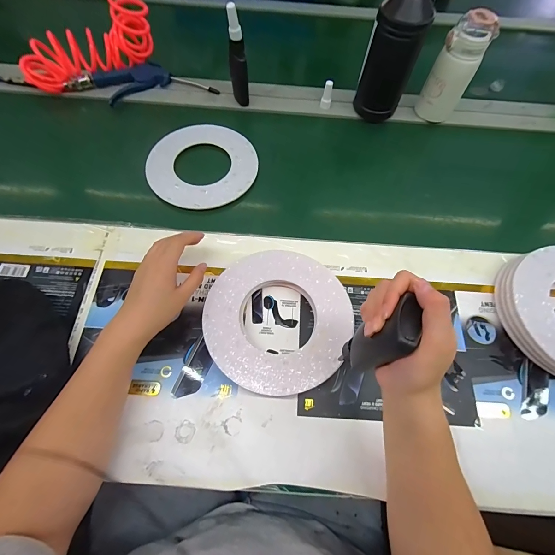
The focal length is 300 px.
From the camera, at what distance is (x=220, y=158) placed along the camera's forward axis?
0.574 m

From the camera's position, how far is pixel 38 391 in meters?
0.365

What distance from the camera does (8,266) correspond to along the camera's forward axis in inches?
18.11

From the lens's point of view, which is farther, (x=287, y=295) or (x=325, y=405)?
(x=287, y=295)

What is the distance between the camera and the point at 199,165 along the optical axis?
57.2 centimetres

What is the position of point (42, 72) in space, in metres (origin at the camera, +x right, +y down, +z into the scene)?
(-0.447, -0.391, 0.572)

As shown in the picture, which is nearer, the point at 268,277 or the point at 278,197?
the point at 268,277

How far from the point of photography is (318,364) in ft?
1.243

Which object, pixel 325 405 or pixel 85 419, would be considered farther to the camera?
pixel 325 405

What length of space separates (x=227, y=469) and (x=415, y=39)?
2.218ft

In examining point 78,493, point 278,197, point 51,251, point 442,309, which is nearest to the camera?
point 442,309

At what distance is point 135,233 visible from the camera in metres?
0.462

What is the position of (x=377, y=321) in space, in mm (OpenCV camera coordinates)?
(87, 38, 261)

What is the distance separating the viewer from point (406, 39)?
18.92 inches

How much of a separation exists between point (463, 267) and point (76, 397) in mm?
550

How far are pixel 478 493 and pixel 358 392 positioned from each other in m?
0.162

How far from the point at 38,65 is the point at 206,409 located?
2.258 ft

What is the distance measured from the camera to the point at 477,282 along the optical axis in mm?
467

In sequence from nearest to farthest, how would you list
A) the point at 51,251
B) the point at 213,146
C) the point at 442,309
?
the point at 442,309
the point at 51,251
the point at 213,146

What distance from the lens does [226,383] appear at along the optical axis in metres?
0.389

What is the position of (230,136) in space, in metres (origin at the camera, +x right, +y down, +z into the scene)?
(-0.087, -0.264, 0.562)

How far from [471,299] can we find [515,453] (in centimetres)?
19.9

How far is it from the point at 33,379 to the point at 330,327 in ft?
1.202
